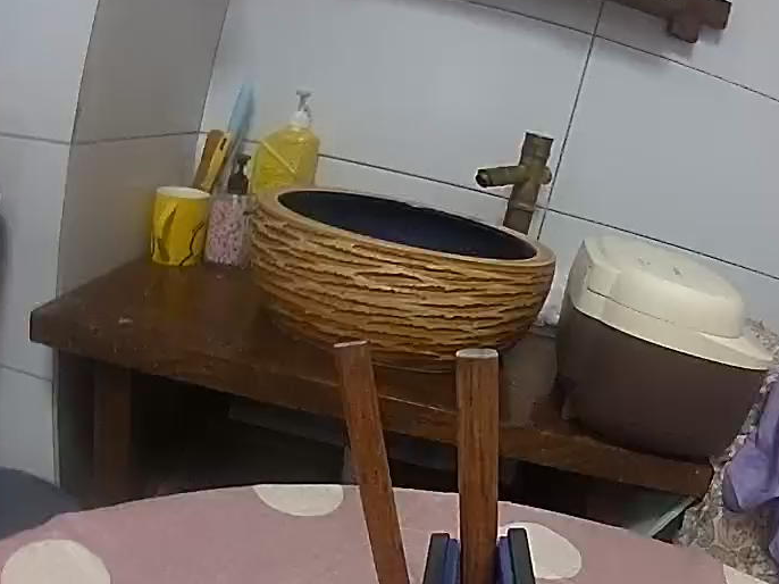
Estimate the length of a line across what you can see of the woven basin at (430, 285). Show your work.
Actual span ≈ 33.4 cm
Edge pixels: (253, 247), (534, 317)
Span in pixels = sqrt((534 - 253)^2 + (317 - 247)^2) = 290 px
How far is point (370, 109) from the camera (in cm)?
104.7
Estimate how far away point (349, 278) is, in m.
0.706
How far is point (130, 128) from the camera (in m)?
0.798
